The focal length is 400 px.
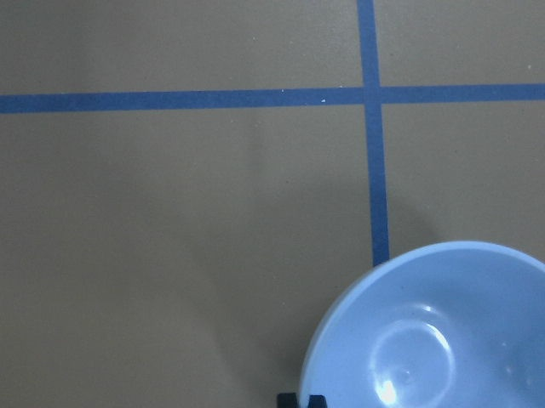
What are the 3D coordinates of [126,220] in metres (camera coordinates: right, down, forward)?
(-0.076, 0.008, 0.206)

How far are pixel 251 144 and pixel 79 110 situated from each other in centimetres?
9.1

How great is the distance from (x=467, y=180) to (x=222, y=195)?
13.6 cm

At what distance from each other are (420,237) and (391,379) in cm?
7.7

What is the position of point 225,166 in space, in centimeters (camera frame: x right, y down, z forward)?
(-2.5, -2.1, 21.0)

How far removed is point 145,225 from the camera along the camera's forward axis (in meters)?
0.207

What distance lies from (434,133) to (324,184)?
0.070 metres

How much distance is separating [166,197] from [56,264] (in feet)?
0.215

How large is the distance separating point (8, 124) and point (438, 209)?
0.233 m

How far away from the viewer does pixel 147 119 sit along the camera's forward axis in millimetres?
208

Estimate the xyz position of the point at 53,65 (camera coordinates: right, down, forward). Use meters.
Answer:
(-0.114, -0.073, 0.205)

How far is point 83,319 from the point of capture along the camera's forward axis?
0.203 meters

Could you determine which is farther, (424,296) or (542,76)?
(542,76)

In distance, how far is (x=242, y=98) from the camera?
0.212 m

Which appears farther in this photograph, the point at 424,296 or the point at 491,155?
the point at 491,155

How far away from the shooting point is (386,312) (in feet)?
0.662

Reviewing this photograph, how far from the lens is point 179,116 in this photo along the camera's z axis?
20.9 cm

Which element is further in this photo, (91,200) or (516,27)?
(516,27)

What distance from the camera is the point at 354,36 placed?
21.9 cm

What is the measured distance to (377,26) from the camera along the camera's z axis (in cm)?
22.0

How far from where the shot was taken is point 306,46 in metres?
0.216
